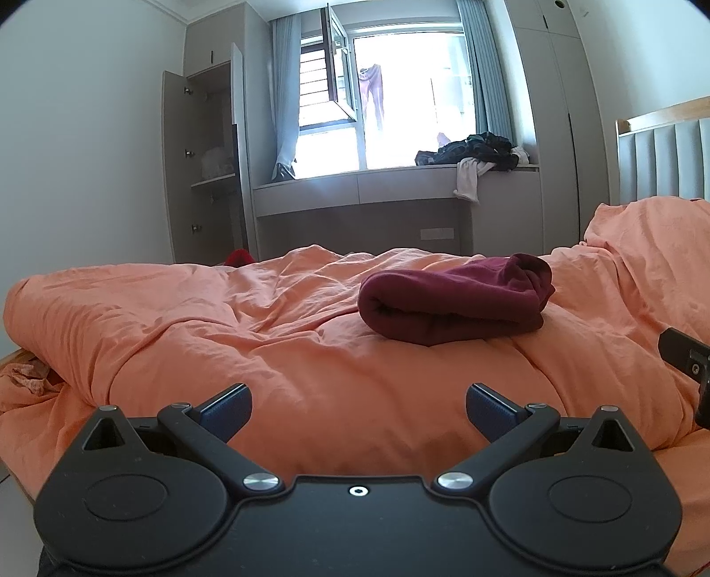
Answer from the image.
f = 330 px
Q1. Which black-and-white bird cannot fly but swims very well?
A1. A penguin

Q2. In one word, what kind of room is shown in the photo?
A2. Bedroom

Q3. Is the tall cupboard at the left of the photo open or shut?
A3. It is open.

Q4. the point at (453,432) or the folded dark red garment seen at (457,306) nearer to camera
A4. point at (453,432)

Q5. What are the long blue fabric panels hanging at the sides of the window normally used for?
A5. They are used to block light and give privacy.

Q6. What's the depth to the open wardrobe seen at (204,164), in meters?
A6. 2.14

